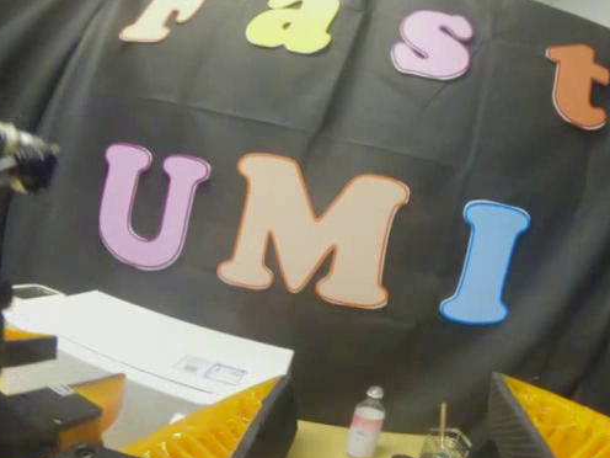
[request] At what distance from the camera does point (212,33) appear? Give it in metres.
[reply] 0.864
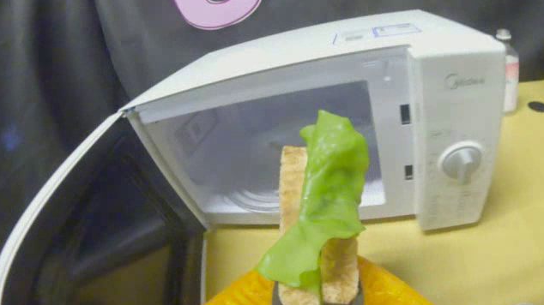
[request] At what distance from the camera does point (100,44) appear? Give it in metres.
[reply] 0.632
